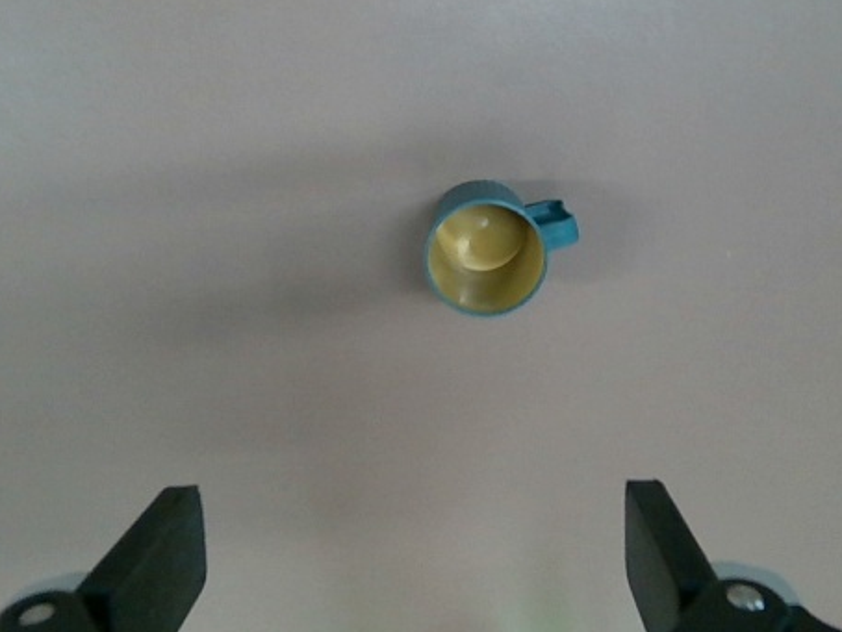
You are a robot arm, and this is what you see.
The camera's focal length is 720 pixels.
Should a helper move the handle left or right, as seen here, to put it in line with the gripper?
=> Left
Robot gripper question: is the cup more than 0.92 m from the fingertips in a straight line? (yes/no)
=> No
